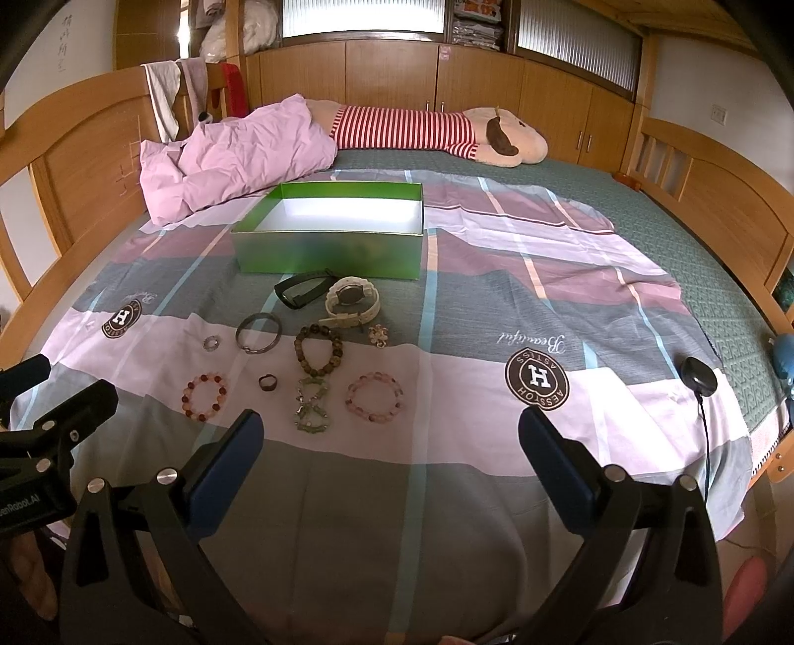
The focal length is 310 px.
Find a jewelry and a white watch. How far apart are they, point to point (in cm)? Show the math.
Jewelry: pixel (378, 417), depth ≈ 27.2 cm
White watch: pixel (351, 290), depth ≈ 36.6 cm
Offset in the image plane ≈ 13.2 cm
Depth offset = 36.6 - 27.2 = 9.4 cm
Straight-line distance = √(offset in the image plane² + depth offset²) = √(13.2² + 9.4²) = 16.2 cm
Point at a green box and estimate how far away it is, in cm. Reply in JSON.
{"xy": [346, 214], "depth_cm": 54.2}
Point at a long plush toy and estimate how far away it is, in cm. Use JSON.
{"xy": [486, 135], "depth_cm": 89.8}
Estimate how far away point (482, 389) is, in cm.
29.8
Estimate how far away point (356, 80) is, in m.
0.974
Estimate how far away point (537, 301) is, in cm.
36.3
